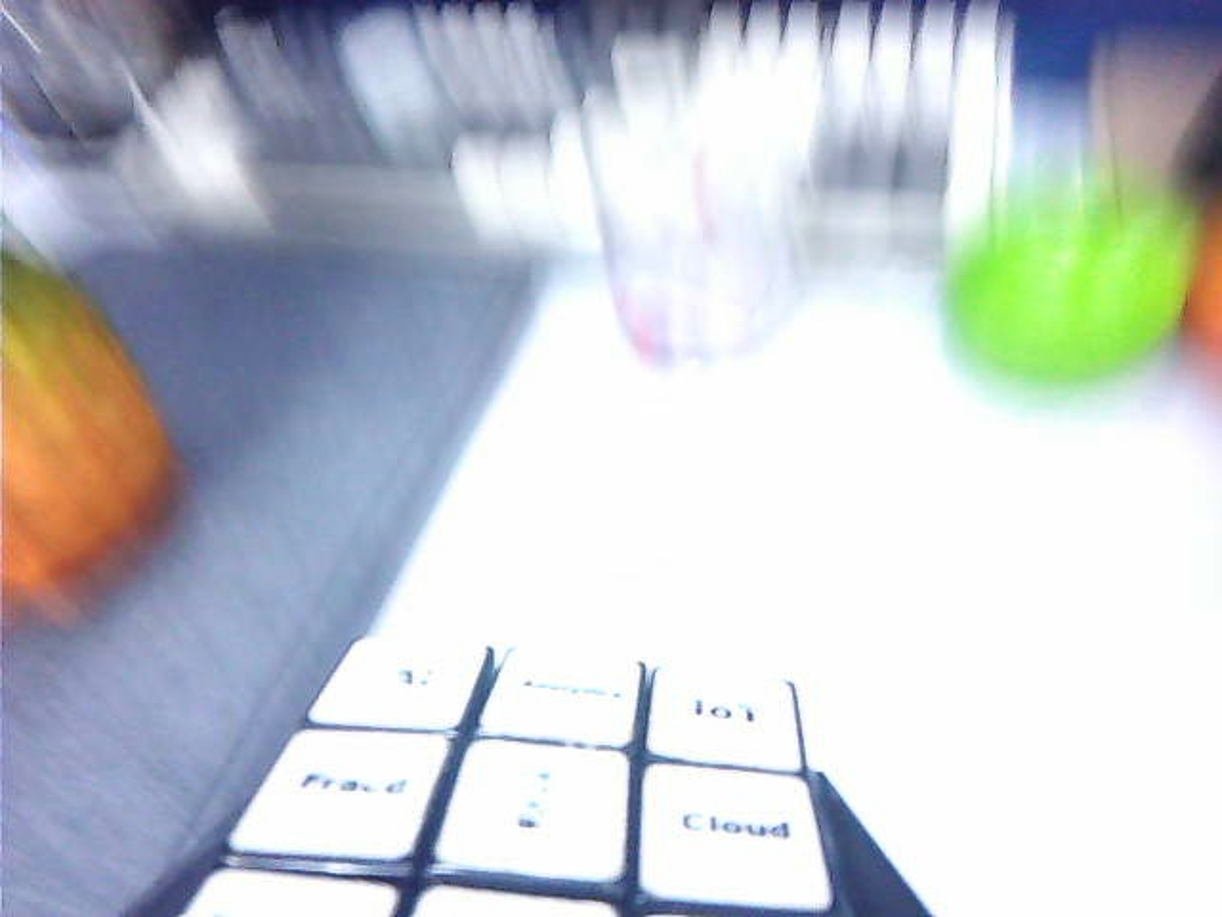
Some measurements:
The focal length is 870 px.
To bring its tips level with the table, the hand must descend 15.1 cm.
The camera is 24.4 cm above the table.
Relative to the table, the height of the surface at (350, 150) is 4.3 cm.
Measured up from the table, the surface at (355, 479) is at 2.0 cm.
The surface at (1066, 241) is 6.6 cm above the table.
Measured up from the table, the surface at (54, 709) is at 2.1 cm.
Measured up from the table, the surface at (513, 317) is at 2.1 cm.
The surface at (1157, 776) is 0.0 cm above the table.
